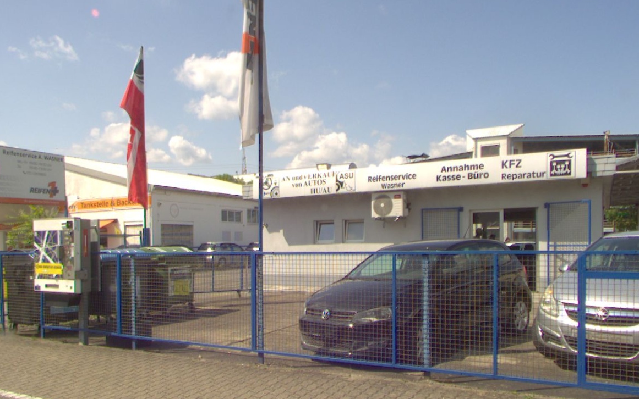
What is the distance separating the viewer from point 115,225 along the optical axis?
30.8m

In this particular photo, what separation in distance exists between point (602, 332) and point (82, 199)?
31.9 metres

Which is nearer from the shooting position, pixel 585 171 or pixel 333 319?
pixel 333 319

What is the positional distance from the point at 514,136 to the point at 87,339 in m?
75.5

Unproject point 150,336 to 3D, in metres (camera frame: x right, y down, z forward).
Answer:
(-2.49, 1.93, 7.66)

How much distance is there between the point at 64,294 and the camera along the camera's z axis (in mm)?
7410

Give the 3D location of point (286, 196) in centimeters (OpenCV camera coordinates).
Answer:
(-101, -8, 1618)

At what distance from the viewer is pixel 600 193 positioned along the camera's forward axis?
43.2 ft

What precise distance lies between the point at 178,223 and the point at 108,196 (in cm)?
447

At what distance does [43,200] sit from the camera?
10.3 metres

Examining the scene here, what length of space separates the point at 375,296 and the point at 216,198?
29.9 meters

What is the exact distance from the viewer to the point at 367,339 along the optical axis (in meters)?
5.97

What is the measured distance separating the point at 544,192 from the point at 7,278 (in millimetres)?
12065

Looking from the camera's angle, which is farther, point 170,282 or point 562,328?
point 170,282

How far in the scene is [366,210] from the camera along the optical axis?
1574cm

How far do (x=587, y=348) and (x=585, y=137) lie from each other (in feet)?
245

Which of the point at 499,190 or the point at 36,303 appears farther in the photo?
the point at 499,190

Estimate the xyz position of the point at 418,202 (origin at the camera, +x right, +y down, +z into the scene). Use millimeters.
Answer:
(2683, 102, 15093)

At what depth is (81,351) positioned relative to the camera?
22.4 feet

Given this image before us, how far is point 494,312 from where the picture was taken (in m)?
4.99

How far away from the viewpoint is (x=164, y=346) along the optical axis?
7.73 metres

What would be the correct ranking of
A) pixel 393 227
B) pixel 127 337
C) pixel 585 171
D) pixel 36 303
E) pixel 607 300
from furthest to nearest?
pixel 393 227 → pixel 585 171 → pixel 36 303 → pixel 127 337 → pixel 607 300

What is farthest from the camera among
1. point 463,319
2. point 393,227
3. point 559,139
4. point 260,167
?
point 559,139
